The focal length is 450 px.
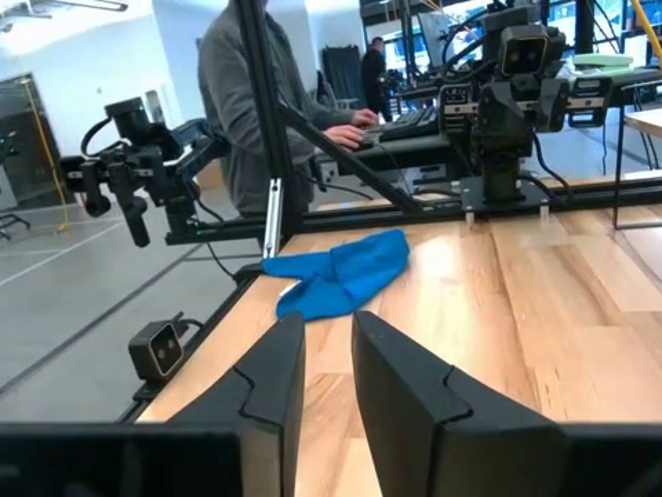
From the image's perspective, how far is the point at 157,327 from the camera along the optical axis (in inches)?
17.46

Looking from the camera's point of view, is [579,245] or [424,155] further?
[424,155]

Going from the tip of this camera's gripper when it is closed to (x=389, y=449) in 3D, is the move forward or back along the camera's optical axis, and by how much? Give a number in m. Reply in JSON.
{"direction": "back", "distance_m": 0.031}

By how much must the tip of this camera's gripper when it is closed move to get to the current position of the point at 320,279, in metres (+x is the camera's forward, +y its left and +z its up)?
(0.494, 0.016, -0.022)

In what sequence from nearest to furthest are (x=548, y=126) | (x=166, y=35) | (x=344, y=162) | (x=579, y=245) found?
1. (x=548, y=126)
2. (x=579, y=245)
3. (x=344, y=162)
4. (x=166, y=35)

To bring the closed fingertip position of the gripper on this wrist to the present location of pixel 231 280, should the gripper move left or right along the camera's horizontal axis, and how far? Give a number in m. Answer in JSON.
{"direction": "left", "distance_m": 0.175}

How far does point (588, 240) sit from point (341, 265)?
1.046 feet

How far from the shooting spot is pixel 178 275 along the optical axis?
3.001 metres

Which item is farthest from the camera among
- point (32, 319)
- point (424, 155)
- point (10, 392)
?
point (32, 319)

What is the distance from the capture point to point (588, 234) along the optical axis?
2.063ft

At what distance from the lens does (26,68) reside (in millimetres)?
4541

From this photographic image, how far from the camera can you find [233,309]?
57.6 centimetres

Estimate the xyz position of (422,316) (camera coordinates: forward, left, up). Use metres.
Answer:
(0.493, -0.097, -0.073)

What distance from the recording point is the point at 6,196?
15.489ft

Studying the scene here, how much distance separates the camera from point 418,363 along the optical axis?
78 millimetres

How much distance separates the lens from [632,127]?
1.794 feet

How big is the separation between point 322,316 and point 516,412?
46.3 cm

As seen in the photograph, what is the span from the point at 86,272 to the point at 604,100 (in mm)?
3518

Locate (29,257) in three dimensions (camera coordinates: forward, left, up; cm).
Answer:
(392.4, 279.3, -8.2)

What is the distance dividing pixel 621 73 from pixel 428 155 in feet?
1.409

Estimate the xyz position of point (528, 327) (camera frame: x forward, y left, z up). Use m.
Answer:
(0.445, -0.188, -0.076)

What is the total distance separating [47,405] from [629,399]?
2.128 meters

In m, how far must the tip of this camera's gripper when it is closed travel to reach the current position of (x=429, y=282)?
0.470

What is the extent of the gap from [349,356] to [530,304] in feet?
0.656

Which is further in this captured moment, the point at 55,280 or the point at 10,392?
the point at 55,280

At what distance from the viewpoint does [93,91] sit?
4788 millimetres

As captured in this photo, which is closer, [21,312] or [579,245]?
[579,245]
